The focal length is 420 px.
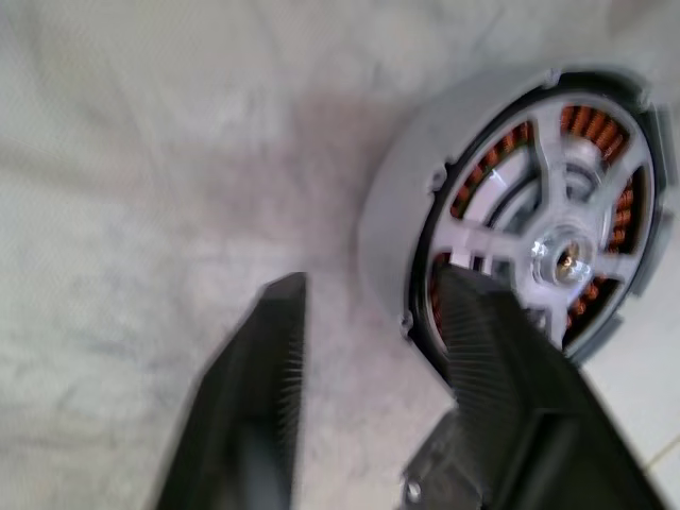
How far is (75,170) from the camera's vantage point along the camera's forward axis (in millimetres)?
89

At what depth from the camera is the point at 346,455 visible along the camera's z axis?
150mm

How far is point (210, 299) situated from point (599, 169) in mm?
110

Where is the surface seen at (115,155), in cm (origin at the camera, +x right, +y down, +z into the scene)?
(-4.8, -2.2, 9.1)

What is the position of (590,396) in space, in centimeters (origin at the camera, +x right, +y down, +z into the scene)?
(3.8, 2.1, 6.1)

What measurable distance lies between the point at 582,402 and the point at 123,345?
10.1 cm

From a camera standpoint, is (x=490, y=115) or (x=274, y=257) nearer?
(x=490, y=115)

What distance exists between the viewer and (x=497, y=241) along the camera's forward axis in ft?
0.35

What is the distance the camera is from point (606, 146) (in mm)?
111

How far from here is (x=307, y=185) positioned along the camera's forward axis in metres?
0.11

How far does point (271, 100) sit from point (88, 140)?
41 mm

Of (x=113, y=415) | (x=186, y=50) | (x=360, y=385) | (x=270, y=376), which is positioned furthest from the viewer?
(x=360, y=385)

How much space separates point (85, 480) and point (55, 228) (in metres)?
0.07

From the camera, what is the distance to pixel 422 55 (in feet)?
0.36

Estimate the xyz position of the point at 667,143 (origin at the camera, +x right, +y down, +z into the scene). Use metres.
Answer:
(0.102, -0.035, 0.127)

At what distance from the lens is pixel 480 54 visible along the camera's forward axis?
0.12m

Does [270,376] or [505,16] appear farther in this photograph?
[505,16]

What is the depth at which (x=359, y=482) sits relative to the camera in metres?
0.16

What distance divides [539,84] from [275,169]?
65mm

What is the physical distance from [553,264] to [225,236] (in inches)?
3.37

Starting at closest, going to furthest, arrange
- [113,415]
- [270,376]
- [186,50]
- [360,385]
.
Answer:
[270,376]
[186,50]
[113,415]
[360,385]

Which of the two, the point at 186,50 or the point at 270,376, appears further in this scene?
the point at 186,50

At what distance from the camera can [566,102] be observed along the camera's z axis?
3.92 inches
